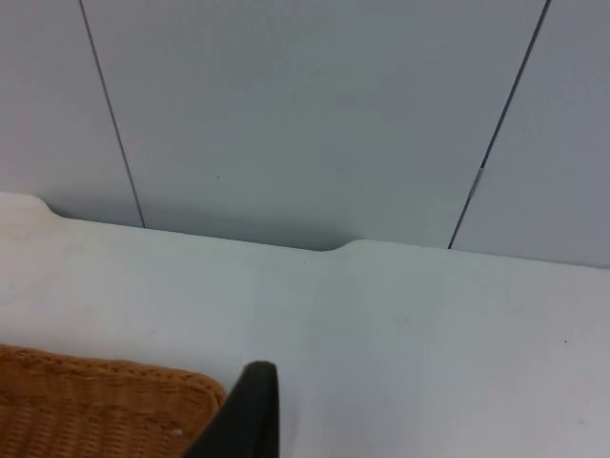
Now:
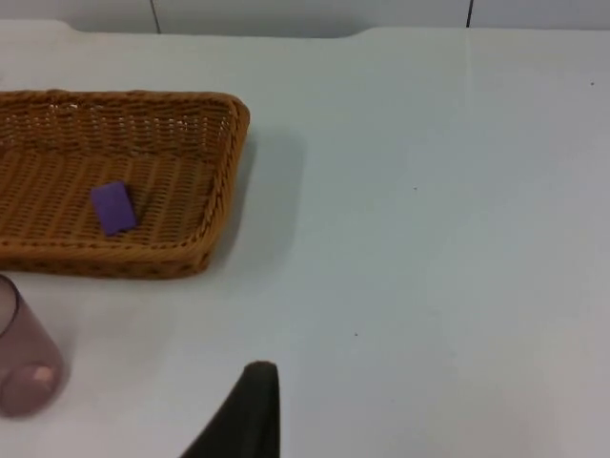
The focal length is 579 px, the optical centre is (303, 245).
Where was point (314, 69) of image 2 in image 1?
[296, 293]
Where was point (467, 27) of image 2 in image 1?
[449, 248]
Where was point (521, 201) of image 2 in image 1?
out of view
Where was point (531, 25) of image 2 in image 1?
[512, 256]
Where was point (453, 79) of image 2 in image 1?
[432, 324]
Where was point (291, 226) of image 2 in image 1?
out of view
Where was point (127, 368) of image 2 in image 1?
out of view
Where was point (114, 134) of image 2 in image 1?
[88, 395]
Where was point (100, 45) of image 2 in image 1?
[78, 233]
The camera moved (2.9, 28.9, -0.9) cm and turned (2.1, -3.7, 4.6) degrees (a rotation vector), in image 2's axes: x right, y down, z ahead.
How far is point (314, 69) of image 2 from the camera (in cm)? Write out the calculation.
Same point in image 1: (296, 293)
Lens distortion: small
Without the rotation = (296, 293) rotated by (-2.1, 3.7, -4.6) degrees = (338, 313)
Disparity in y = 313 − 69 = 244 px
Pixels from centre = 313 − 245 = 68 px
Depth = (focal length × move down − pixels from centre × move ahead) ÷ disparity = (579 × 28.9 − 68 × (-0.9)) ÷ 244 = (16733.1 − (-61.2)) ÷ 244 = 16794.3 ÷ 244 = 68.8 cm
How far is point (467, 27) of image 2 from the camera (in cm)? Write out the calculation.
Same point in image 1: (449, 248)
Lens distortion: small
Without the rotation = (449, 248) rotated by (-2.1, 3.7, -4.6) degrees = (490, 256)
Disparity in y = 256 − 27 = 229 px
Pixels from centre = 256 − 245 = 11 px
Depth = (focal length × move down − pixels from centre × move ahead) ÷ disparity = (579 × 28.9 − 11 × (-0.9)) ÷ 229 = (16733.1 − (-9.9)) ÷ 229 = 16743 ÷ 229 = 73.1 cm
